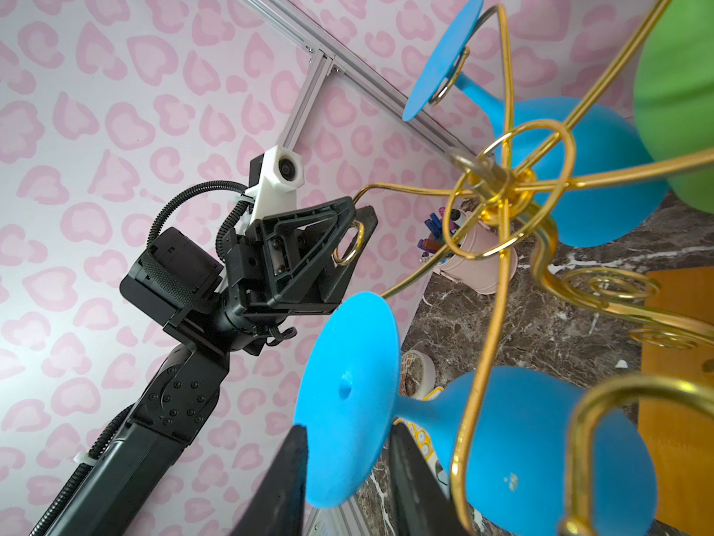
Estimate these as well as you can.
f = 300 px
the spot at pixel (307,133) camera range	0.603 metres
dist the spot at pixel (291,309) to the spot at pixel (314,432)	0.124 metres
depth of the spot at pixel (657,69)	0.151 metres
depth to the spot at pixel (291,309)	0.239 metres
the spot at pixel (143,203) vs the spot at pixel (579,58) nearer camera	the spot at pixel (579,58)
